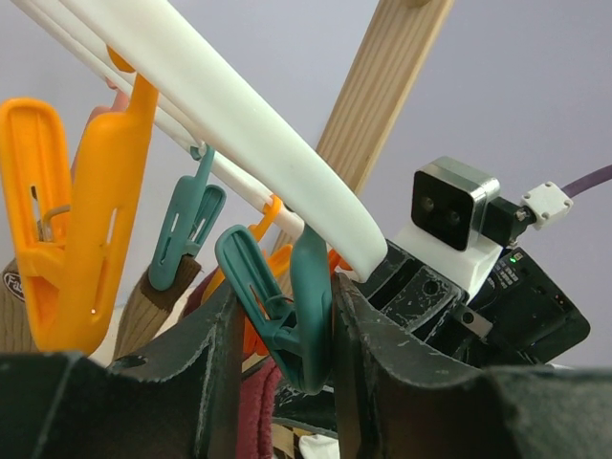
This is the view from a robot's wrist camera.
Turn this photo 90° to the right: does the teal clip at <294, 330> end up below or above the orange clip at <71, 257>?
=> below
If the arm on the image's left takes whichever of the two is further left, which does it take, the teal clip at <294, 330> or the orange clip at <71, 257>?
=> the orange clip
